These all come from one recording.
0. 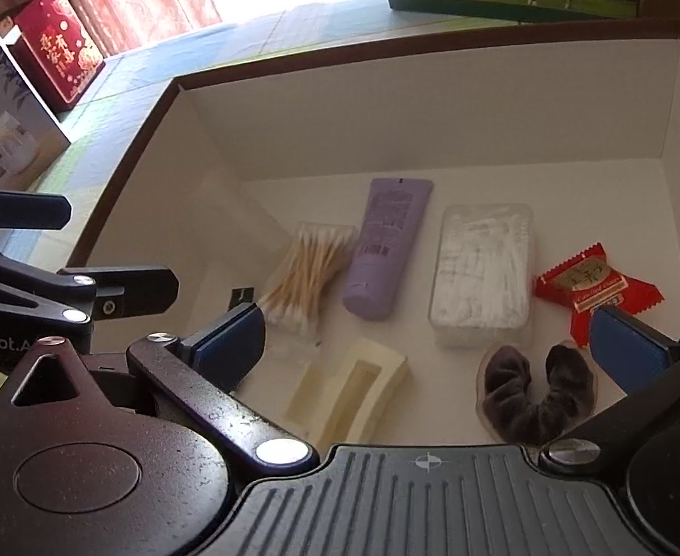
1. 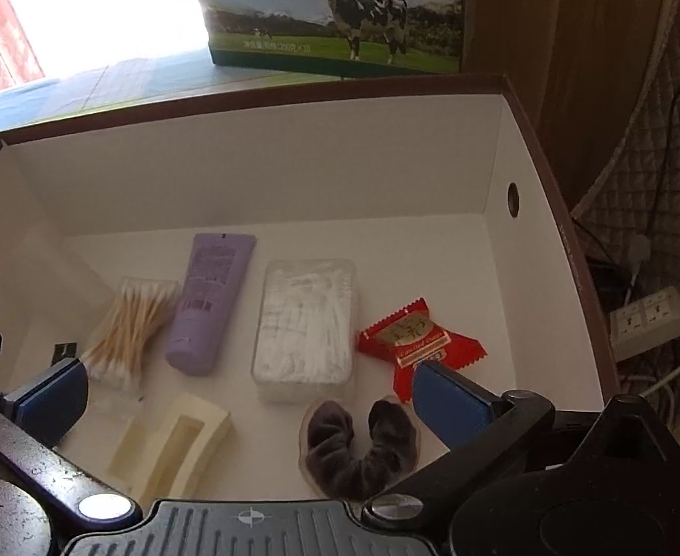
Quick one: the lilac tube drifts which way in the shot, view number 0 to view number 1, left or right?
left
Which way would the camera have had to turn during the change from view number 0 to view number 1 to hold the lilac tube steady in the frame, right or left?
left
